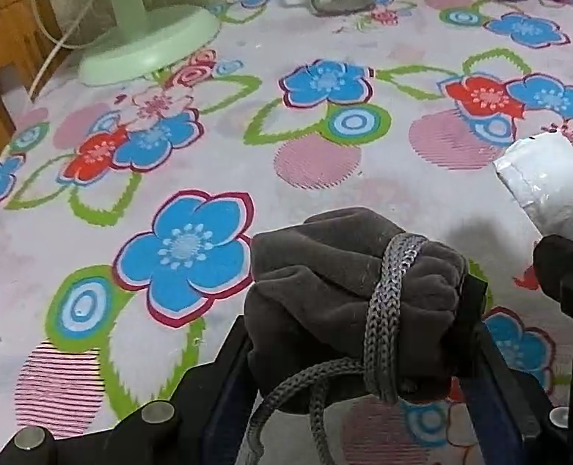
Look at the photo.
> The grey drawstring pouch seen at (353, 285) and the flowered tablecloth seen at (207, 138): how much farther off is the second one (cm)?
It's 21 cm farther away.
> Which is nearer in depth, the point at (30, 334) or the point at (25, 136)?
The point at (30, 334), I think.
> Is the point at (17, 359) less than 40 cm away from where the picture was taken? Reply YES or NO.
YES
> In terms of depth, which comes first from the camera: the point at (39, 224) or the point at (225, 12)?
The point at (39, 224) is closer.
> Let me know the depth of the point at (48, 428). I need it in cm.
About 18 cm.
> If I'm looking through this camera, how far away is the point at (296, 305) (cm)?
Looks like 10 cm.
